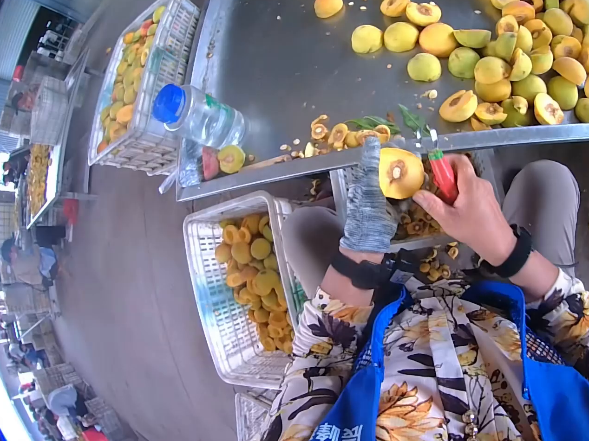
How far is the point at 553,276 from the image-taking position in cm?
20.8

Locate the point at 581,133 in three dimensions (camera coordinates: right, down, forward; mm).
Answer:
(418, -137, 249)

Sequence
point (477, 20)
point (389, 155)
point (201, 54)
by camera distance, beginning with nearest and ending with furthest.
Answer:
point (389, 155) → point (477, 20) → point (201, 54)

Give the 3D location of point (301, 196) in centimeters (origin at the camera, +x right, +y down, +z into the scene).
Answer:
(2.4, -7.9, 93.5)

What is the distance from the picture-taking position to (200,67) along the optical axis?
647 mm

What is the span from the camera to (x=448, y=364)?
204mm

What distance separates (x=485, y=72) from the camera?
0.324 metres

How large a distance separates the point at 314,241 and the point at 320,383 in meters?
0.218

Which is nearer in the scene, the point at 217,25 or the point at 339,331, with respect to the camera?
the point at 339,331

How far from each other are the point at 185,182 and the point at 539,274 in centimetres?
63.5

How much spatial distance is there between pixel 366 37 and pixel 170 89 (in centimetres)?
36.5

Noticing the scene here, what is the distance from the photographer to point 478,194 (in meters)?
0.242

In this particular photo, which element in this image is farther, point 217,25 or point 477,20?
point 217,25

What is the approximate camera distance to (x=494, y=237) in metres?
0.235

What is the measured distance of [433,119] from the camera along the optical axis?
0.411 metres

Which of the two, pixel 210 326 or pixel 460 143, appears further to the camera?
pixel 210 326

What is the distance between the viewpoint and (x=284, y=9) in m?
0.572

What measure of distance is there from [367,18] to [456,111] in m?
0.314

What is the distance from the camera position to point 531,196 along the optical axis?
1.000 ft

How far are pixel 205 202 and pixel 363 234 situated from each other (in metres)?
0.994

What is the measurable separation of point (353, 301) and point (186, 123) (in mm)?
505

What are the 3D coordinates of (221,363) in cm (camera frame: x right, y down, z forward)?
(-25.9, 44.0, 80.7)

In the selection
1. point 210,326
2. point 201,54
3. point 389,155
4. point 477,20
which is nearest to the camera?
point 389,155
